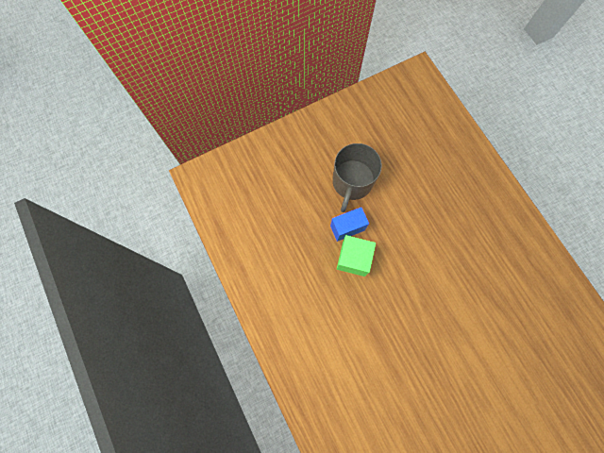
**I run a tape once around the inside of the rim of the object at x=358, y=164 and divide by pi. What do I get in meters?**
0.09

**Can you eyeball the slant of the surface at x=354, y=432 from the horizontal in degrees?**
0

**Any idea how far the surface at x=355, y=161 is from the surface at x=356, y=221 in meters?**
0.15

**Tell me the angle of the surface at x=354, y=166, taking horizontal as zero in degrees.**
2

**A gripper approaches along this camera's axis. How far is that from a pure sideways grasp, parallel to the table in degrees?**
75

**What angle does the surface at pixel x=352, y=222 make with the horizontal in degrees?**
0

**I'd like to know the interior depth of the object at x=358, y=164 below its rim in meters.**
0.07

